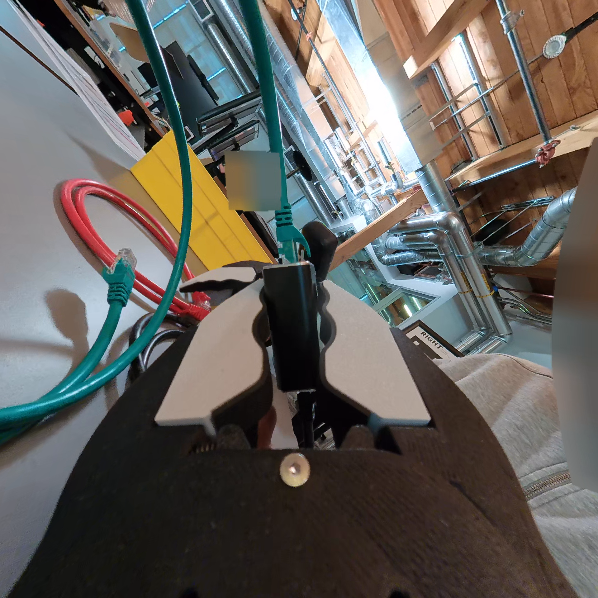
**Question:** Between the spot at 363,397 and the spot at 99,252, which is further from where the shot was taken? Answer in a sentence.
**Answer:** Of the pair the spot at 99,252 and the spot at 363,397, the one farther out is the spot at 99,252.

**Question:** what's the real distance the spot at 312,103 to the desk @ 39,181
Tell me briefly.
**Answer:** The spot at 312,103 and the desk @ 39,181 are 540.8 cm apart.

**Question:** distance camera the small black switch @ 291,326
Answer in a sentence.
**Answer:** The distance between the lens and the small black switch @ 291,326 is 11.3 cm.

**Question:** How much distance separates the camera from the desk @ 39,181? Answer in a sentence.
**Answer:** In camera coordinates, the desk @ 39,181 has a depth of 17.8 cm.

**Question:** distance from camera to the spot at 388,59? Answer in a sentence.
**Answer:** In camera coordinates, the spot at 388,59 has a depth of 228.8 cm.

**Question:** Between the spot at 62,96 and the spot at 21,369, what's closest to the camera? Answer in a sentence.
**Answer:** Of the spot at 62,96 and the spot at 21,369, the camera is closer to the spot at 21,369.

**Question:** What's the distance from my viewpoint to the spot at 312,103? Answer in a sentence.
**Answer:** The z-distance from the camera to the spot at 312,103 is 440.2 cm.

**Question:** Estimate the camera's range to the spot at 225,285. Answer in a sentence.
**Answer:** Relative to the camera, the spot at 225,285 sits at a depth of 29.6 cm.

